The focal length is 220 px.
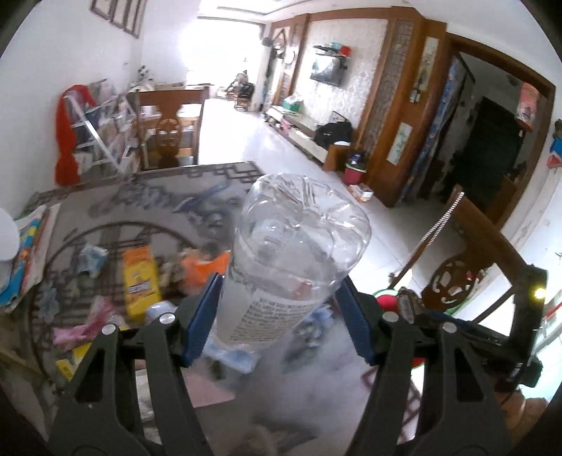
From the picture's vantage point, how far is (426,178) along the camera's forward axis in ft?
8.061

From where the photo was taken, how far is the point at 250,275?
88 mm

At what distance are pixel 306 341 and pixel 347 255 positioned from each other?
28.8 cm

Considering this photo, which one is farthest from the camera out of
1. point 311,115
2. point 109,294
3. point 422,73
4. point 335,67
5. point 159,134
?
point 311,115

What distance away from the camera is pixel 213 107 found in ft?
14.051

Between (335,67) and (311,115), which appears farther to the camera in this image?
(311,115)

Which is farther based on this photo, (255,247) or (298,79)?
(298,79)

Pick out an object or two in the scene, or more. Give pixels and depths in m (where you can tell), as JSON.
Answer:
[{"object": "worktop", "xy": [148, 196], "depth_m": 0.499}, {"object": "clear plastic bottle", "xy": [295, 253]}]

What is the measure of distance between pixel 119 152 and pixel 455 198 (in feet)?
5.542

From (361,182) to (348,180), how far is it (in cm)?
19.0

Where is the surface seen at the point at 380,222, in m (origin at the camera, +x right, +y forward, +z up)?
(1.021, 2.018, -0.023)

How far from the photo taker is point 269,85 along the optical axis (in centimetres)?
419.7

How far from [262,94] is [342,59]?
98.89 inches

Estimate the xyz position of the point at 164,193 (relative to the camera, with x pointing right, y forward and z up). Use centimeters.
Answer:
(-31.2, 52.4, 7.3)

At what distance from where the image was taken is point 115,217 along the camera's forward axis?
416 millimetres

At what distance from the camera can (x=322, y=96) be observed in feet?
9.581

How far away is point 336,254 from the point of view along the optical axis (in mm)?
83

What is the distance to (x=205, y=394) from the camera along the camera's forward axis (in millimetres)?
212
